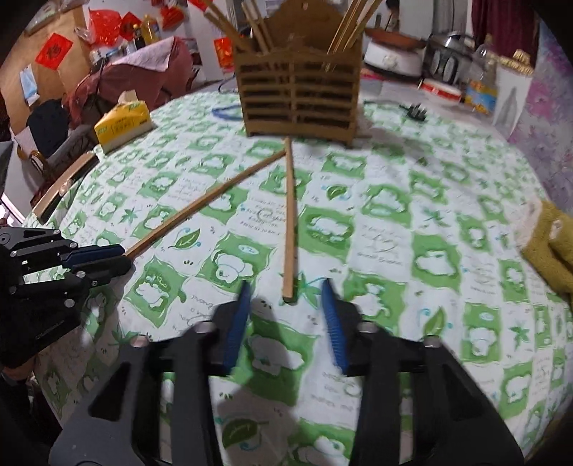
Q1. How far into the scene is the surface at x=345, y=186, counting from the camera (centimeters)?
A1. 19.2 cm

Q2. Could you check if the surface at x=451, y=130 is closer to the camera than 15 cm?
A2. no

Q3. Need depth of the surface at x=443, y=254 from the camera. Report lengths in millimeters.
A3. 137 mm

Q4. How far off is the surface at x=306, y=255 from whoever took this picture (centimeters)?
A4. 14.8 cm

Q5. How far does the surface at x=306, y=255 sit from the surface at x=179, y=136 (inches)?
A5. 11.3 in

